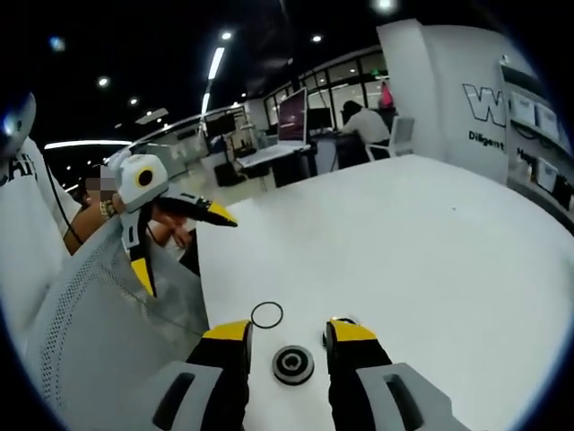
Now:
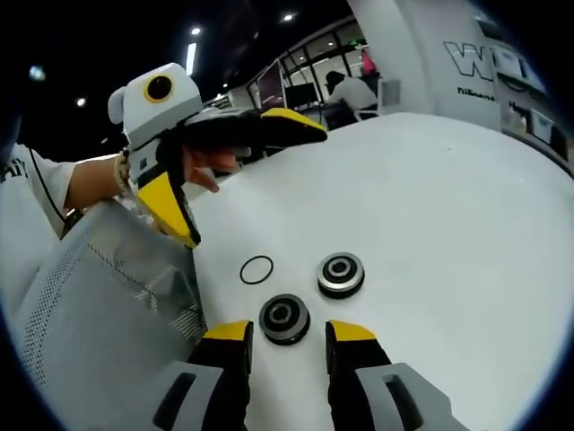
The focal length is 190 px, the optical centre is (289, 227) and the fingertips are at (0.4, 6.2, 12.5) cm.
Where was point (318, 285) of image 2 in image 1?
[323, 339]
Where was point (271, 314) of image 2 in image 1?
[283, 361]
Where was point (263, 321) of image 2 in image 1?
[275, 365]
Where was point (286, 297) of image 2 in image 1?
[296, 348]
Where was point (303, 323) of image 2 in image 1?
[310, 370]
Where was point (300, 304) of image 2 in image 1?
[307, 355]
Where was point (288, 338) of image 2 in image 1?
[297, 381]
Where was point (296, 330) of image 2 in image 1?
[304, 375]
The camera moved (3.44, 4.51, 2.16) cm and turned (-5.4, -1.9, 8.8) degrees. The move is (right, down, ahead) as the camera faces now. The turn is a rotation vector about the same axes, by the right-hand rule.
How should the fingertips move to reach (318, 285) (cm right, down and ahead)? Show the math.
Same point in image 1: (323, 339)
Lens distortion: too large to triangulate
Estimated depth ~ 17.0 cm
Right of the camera ~ 2.7 cm
Down from the camera ~ 5.4 cm
Offset = (right, down, depth) - fingertips = (2.7, 5.4, 17.0) - (0.4, 6.2, 12.5) = (2.3, -0.8, 4.5) cm
If I closed now, would that point be between the fingertips? no
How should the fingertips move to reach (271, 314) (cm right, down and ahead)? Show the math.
Same point in image 1: (283, 361)
Lens distortion: too large to triangulate
Estimated depth ~ 14.5 cm
Right of the camera ~ -1.5 cm
Down from the camera ~ 7.2 cm
Offset = (right, down, depth) - fingertips = (-1.5, 7.2, 14.5) - (0.4, 6.2, 12.5) = (-1.9, 1.0, 2.0) cm
If I closed now, would that point be between the fingertips? no
